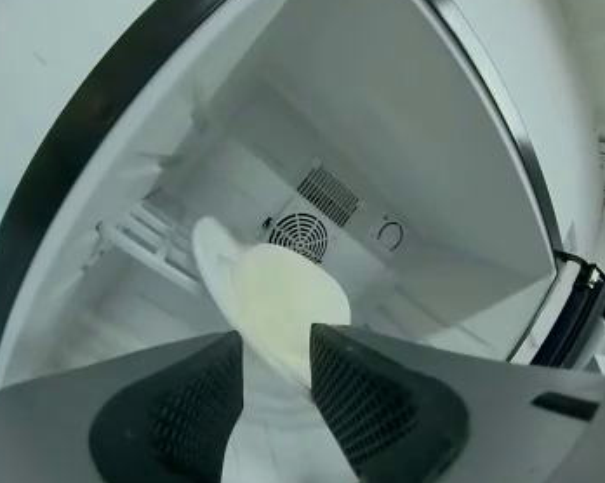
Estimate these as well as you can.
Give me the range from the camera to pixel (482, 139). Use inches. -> 6.2 inches.
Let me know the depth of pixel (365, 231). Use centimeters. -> 38.3 centimeters.
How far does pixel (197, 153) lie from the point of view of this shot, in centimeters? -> 27.3 centimeters.
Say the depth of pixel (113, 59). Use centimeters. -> 6.8 centimeters.
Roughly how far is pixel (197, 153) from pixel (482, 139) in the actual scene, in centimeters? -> 27.6 centimeters.
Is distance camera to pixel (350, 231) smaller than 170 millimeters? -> Nope.
